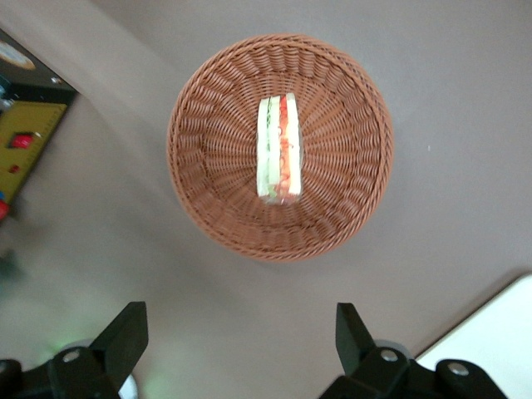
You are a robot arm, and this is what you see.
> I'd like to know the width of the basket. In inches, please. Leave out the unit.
11.4
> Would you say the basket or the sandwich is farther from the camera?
basket
